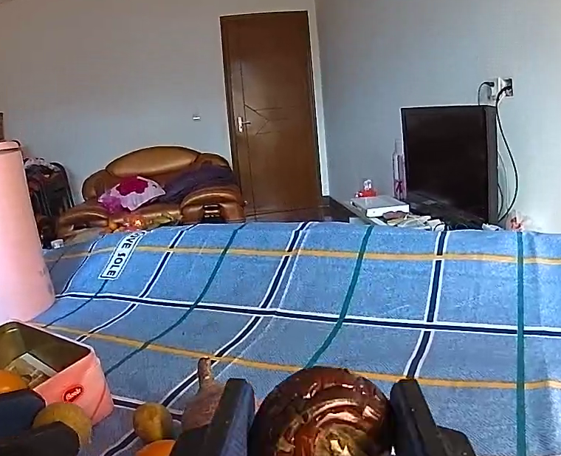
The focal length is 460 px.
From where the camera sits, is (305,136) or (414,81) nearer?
(414,81)

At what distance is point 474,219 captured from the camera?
162.1 cm

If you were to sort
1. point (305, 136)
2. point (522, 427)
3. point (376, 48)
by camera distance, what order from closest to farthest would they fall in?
point (522, 427)
point (376, 48)
point (305, 136)

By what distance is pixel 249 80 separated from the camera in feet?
14.44

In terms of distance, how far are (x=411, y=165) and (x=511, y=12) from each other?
3.079 ft

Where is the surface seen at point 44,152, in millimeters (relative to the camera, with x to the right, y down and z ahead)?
(-2384, -803, 4111)

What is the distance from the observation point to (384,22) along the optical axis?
2.66 meters

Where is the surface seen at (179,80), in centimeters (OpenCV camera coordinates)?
(-100.2, -146.2, 424.5)

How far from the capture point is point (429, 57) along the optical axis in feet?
7.04

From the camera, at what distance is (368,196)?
254.2 cm

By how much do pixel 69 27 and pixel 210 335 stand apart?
4.61m

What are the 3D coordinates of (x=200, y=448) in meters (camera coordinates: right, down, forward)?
(-0.017, 0.043, 0.081)

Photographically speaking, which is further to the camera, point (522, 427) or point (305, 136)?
point (305, 136)

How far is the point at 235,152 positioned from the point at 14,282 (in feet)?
13.55

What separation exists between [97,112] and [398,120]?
2955 millimetres

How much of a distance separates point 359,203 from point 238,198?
1.44 meters

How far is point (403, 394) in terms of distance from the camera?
0.331 feet

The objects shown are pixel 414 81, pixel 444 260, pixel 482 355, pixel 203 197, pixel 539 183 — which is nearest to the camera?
pixel 482 355

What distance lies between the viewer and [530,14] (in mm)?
1313

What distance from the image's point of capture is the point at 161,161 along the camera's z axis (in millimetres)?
3955

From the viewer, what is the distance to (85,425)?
160mm

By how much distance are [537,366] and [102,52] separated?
463.3 centimetres

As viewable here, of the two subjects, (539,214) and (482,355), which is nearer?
(482,355)
